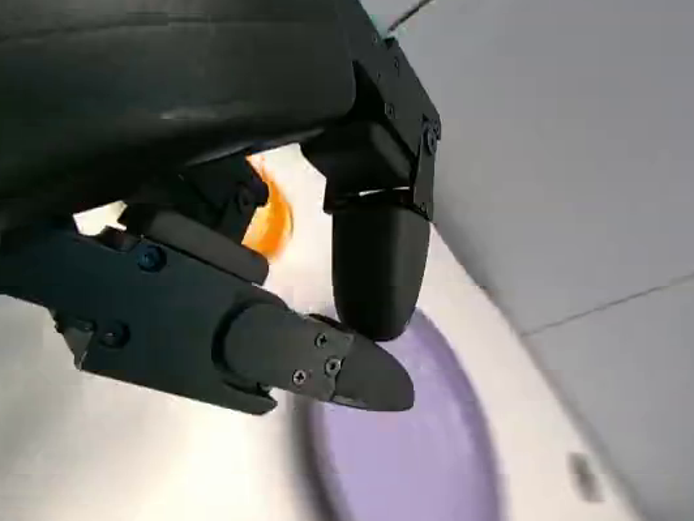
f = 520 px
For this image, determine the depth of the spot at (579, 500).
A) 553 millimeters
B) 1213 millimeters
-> A) 553 millimeters
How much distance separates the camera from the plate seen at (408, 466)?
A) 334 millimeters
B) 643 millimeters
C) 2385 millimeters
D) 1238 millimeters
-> A) 334 millimeters
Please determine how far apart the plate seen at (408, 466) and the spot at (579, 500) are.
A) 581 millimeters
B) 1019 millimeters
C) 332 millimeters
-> C) 332 millimeters
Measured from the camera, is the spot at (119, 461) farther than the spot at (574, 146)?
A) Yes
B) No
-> B) No
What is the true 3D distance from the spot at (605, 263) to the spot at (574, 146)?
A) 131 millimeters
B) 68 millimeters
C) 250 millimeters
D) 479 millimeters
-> A) 131 millimeters
